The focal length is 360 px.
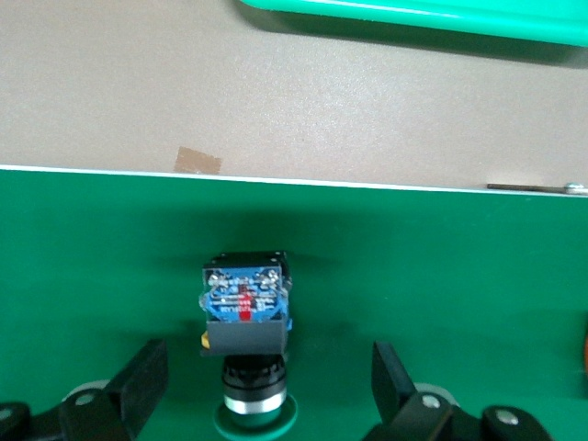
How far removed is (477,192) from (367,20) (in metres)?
0.114

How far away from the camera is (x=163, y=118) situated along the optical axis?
0.229 m

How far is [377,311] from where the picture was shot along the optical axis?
0.171m

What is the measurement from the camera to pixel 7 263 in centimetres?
17.2

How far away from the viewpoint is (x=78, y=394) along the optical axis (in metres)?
0.107

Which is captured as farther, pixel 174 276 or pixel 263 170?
pixel 263 170

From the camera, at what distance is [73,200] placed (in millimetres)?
166

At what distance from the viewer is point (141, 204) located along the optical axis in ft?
0.544

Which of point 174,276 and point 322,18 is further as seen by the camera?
point 322,18

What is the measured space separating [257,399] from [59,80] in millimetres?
230

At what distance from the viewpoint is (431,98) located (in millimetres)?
223

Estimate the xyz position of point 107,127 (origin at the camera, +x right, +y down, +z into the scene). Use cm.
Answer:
(-12.3, -6.2, 23.1)

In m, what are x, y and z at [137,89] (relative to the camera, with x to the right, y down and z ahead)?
(-0.102, -0.085, 0.227)

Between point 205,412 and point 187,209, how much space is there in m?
0.104

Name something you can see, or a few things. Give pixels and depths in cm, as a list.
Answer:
- green-capped button (244, 312): 13.8 cm

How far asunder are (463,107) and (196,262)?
0.186m

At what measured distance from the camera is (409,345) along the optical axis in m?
0.173
